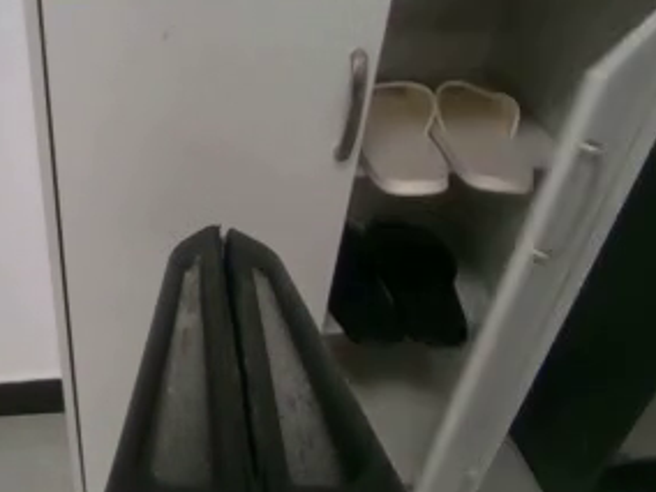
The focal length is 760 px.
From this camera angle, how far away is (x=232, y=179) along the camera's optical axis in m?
0.65

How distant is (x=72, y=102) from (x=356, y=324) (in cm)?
47.2

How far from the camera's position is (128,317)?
70.7 centimetres

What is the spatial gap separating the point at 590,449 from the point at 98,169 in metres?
0.82

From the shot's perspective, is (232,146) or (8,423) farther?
(8,423)

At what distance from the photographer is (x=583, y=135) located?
723 mm

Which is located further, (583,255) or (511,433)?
(511,433)

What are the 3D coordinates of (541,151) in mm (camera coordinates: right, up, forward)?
(206, 94, 834)

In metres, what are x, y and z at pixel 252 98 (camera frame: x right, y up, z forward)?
(-0.061, 0.116, 0.605)

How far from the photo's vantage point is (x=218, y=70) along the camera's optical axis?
0.58 meters

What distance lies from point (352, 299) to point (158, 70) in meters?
0.46

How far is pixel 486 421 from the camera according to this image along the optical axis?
99.7 cm

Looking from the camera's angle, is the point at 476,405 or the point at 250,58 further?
the point at 476,405

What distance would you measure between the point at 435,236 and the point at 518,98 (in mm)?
195

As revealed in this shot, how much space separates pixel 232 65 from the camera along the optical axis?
0.58 m

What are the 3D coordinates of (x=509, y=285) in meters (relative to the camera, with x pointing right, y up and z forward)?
(0.181, -0.042, 0.847)

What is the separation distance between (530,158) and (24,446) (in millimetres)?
830

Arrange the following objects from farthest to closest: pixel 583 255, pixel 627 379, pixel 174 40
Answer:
pixel 627 379 → pixel 583 255 → pixel 174 40

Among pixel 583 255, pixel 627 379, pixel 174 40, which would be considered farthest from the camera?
pixel 627 379

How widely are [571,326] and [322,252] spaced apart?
0.52m

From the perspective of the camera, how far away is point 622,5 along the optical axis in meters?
0.77

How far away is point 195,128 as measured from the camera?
1.979 ft

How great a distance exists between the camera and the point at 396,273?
989mm
